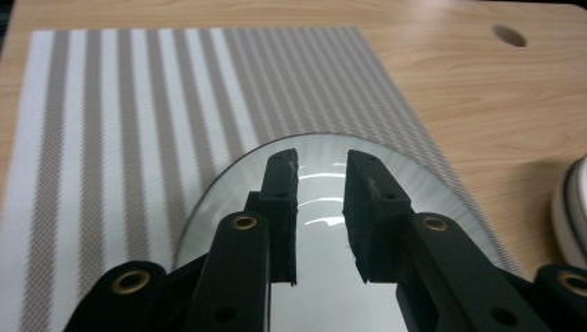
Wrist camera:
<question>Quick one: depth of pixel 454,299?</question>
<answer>2 inches</answer>
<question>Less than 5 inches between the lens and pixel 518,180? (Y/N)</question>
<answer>N</answer>
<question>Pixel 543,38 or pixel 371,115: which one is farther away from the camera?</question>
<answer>pixel 543,38</answer>
